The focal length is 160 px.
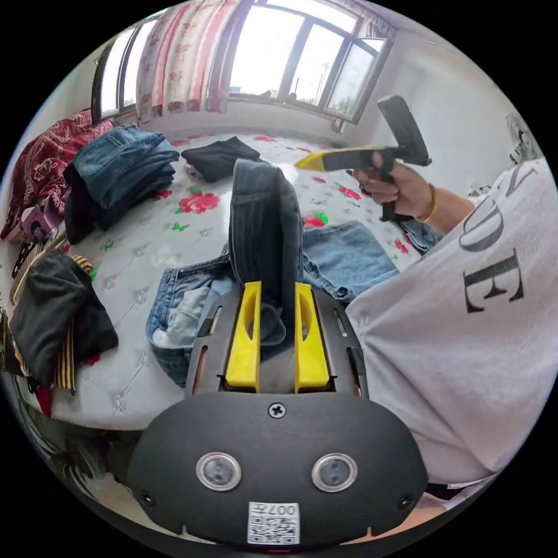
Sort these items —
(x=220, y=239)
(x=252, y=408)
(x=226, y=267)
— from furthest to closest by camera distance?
(x=220, y=239) → (x=226, y=267) → (x=252, y=408)

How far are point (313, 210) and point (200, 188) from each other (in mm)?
437

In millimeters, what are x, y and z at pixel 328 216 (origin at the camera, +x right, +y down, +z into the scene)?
(172, -248, 555)

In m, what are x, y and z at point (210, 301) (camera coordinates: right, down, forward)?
(-0.128, 0.032, 0.277)

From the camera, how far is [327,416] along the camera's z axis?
0.144 ft

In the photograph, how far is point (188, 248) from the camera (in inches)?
14.35

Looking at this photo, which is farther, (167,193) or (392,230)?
(392,230)

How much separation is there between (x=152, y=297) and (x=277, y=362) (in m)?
0.290

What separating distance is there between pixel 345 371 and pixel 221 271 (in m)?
0.310

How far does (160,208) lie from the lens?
42.8cm

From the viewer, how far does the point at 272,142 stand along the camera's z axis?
1.086 m

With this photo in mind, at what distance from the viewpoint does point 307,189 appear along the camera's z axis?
655 mm

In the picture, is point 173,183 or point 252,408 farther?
point 173,183

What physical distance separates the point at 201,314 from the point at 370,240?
1.614ft

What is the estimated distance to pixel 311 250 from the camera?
1.359ft

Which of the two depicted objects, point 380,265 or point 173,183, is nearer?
point 380,265

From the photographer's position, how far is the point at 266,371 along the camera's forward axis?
260 mm

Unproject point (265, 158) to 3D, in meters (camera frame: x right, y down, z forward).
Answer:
(-0.093, -0.735, 0.793)

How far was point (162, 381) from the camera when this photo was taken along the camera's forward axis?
209 millimetres

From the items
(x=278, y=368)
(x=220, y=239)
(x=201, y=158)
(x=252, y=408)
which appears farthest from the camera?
(x=201, y=158)

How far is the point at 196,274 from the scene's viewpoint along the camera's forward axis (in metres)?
0.314

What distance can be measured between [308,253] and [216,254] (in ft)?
0.743

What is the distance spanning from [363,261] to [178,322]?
0.461m
